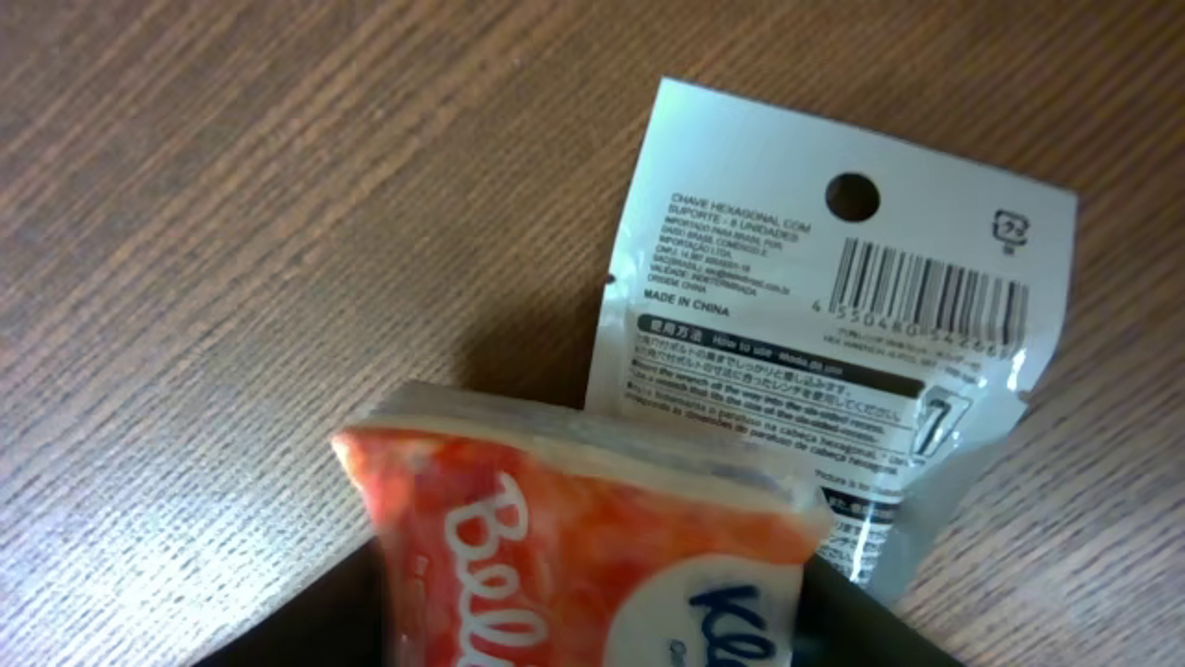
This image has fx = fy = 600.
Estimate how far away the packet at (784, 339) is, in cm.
11.5
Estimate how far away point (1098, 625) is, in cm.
12.5
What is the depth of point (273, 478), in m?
0.129
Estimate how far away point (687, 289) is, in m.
0.115
